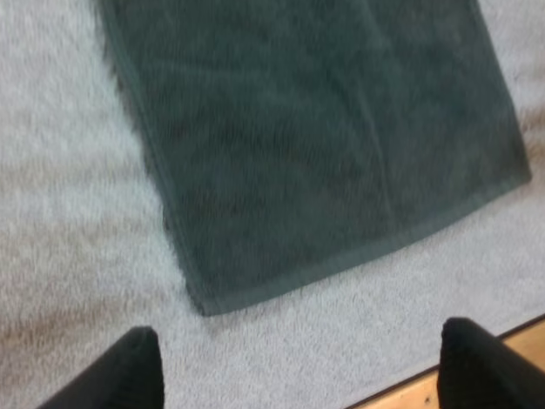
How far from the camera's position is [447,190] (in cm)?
39.3

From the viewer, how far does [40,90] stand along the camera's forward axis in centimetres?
27.5

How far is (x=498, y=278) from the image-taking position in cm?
40.8

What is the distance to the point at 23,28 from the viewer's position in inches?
10.81

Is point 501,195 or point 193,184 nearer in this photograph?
point 193,184

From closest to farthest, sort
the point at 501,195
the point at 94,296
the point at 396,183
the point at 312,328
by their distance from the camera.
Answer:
the point at 94,296 → the point at 312,328 → the point at 396,183 → the point at 501,195

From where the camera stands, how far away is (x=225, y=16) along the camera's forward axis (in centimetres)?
32.5

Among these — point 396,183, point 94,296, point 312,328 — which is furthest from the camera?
point 396,183

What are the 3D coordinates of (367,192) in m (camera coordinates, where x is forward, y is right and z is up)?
(0.360, 0.065, 0.008)

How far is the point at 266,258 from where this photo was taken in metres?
0.322

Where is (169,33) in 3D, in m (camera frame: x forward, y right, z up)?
(0.309, -0.059, 0.098)

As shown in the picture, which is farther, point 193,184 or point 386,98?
point 386,98

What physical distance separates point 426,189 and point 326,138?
89 mm

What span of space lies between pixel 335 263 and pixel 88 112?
0.569 ft

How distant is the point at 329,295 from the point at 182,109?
0.485 ft

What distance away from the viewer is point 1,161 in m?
0.264

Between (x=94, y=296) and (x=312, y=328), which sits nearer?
(x=94, y=296)

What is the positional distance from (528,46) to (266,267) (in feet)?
1.001

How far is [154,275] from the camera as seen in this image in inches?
11.47

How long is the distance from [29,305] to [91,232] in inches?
1.80

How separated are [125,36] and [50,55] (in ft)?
0.137

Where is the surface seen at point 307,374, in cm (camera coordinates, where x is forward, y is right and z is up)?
(32.7, 2.2, -10.5)

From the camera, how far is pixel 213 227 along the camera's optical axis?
309mm
